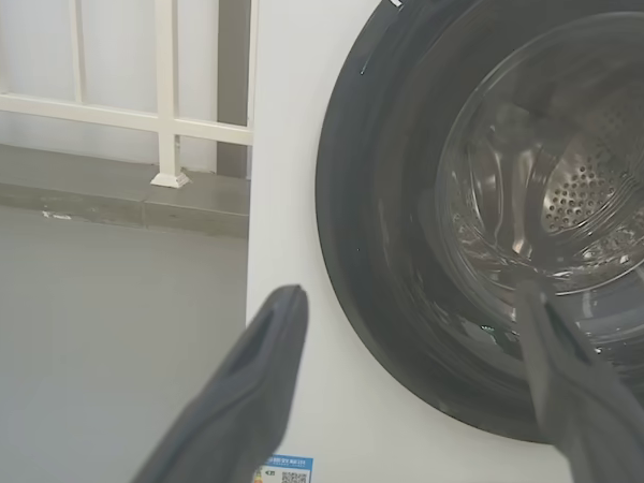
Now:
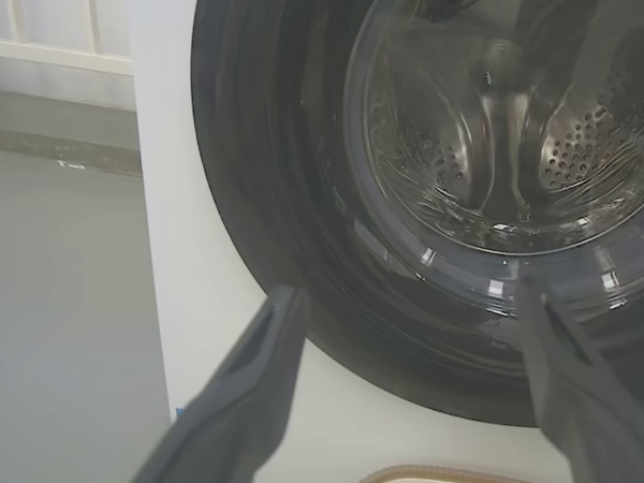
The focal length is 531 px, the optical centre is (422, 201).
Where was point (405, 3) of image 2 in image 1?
[488, 92]
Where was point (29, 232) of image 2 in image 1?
[25, 287]
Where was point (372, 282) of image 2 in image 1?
[451, 325]
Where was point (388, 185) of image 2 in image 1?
[459, 239]
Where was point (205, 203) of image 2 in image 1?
[304, 261]
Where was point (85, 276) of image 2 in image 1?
[94, 330]
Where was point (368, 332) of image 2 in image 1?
[448, 369]
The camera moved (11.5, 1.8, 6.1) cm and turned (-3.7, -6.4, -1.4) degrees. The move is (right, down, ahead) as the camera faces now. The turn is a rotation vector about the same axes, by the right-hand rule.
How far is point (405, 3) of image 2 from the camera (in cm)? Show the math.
Match in image 1: (488, 92)
Lens distortion: small
With the camera's turn undone = (488, 92) rotated by (3.7, 6.4, 1.4) degrees = (554, 55)
Disparity in x = 554 - 405 = 149 px
Pixels from centre = 554 - 422 = 132 px
Depth = (focal length × move right - pixels from centre × move ahead) / disparity = (531 × 11.5 - 132 × 6.1) / 149 = (6106.5 - 805.2) / 149 = 5301.3 / 149 = 35.6 cm
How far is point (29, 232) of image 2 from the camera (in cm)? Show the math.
Match in image 1: (25, 287)
Lens distortion: small
With the camera's turn undone = (25, 287) rotated by (3.7, 6.4, 1.4) degrees = (112, 239)
Disparity in x = 112 - 29 = 83 px
Pixels from centre = 112 - 422 = -310 px
Depth = (focal length × move right - pixels from centre × move ahead) / disparity = (531 × 11.5 - (-310) × 6.1) / 83 = (6106.5 - (-1891)) / 83 = 7997.5 / 83 = 96.4 cm
